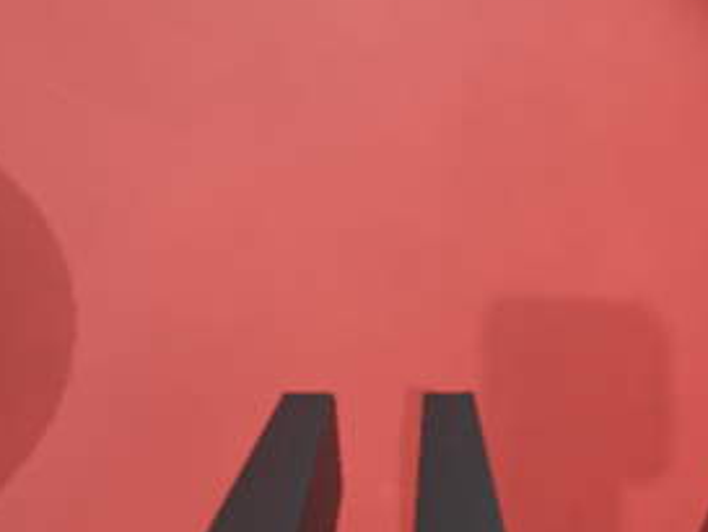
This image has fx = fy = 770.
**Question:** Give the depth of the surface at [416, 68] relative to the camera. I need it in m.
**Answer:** ~0.191m

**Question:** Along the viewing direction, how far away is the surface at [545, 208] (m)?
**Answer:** ~0.197m

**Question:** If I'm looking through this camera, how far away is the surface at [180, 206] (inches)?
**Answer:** ~6.7in

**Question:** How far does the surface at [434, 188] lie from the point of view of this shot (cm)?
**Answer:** ~18.9cm

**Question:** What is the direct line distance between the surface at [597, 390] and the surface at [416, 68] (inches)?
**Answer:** ~3.7in

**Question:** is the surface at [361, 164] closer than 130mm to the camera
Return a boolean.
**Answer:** false

